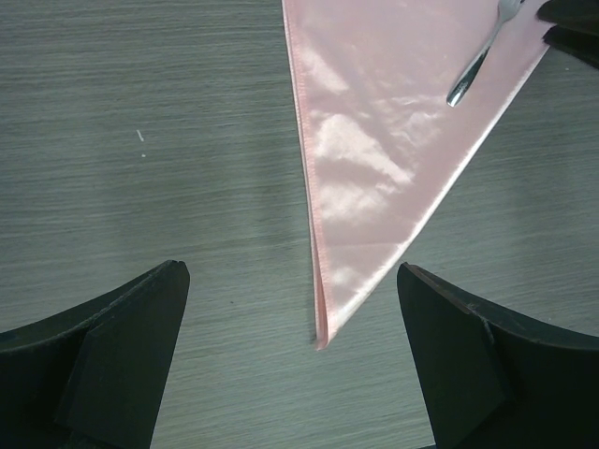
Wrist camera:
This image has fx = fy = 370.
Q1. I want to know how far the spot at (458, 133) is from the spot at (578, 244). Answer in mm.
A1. Straight line: 184 mm.

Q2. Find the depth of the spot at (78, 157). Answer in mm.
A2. About 314 mm from the camera.

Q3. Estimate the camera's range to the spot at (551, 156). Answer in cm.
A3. About 38.5 cm from the camera.

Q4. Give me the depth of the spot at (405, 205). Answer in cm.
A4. Depth: 36.0 cm.

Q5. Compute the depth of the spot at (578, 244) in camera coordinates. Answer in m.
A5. Maybe 0.392 m.

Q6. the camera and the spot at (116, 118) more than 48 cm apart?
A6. no

